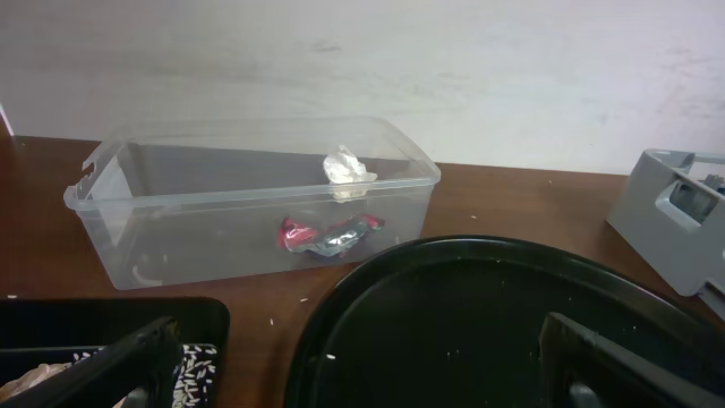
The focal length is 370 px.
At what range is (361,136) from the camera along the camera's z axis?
49.2 centimetres

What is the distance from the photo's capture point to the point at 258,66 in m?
0.523

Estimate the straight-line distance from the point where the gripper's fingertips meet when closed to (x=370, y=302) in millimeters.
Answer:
240

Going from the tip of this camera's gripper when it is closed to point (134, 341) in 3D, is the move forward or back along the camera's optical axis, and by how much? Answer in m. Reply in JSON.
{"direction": "back", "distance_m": 0.018}

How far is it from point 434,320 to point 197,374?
0.189 m

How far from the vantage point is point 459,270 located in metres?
0.374

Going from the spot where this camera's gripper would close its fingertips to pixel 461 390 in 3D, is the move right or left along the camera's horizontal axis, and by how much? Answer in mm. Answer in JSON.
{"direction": "right", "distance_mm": 72}

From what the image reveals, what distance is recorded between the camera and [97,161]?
32.5 cm

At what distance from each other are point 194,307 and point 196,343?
31 millimetres

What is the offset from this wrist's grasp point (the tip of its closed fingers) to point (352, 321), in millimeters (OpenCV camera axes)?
(-8, 64, 213)

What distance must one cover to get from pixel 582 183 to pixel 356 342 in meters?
0.486

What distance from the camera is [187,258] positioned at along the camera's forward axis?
317 millimetres

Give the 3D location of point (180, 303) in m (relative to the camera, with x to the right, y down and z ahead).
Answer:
(-0.136, 0.073, 0.273)

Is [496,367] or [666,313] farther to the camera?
[666,313]

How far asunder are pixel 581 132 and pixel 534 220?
21.2 centimetres

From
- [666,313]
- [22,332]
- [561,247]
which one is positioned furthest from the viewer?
[561,247]

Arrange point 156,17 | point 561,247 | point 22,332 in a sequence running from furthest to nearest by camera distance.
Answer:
point 156,17 → point 561,247 → point 22,332

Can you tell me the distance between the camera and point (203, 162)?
1.469ft

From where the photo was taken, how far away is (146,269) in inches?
12.32

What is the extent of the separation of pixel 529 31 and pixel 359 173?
30.9cm

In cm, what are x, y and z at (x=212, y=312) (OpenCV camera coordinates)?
(-11.3, 8.0, 27.4)

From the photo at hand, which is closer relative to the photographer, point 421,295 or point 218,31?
point 421,295

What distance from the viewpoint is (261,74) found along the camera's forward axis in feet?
1.739

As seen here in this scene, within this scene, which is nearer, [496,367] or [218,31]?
[496,367]

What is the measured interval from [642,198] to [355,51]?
0.410 m

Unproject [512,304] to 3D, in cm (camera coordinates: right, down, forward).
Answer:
(13.9, 9.2, 34.1)

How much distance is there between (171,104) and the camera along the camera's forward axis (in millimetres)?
554
